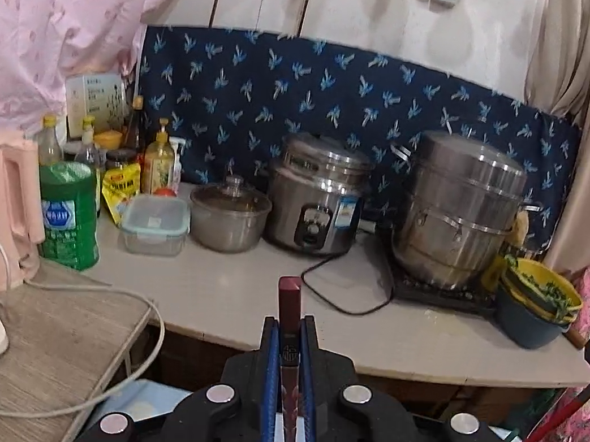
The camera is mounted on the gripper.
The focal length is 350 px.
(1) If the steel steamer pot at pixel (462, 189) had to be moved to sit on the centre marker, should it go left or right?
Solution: left
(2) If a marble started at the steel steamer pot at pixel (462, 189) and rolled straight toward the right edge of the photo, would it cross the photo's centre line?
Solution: no
